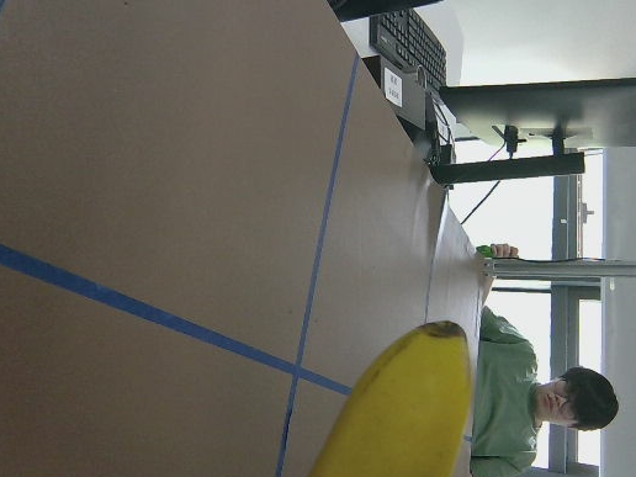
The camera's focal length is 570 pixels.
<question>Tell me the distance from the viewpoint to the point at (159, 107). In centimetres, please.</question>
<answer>40.6 cm</answer>
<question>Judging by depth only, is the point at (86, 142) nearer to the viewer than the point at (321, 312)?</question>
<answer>yes</answer>
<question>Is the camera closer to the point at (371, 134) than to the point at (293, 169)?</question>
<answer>no</answer>
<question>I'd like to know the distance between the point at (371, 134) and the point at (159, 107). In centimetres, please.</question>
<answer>39.4 cm</answer>
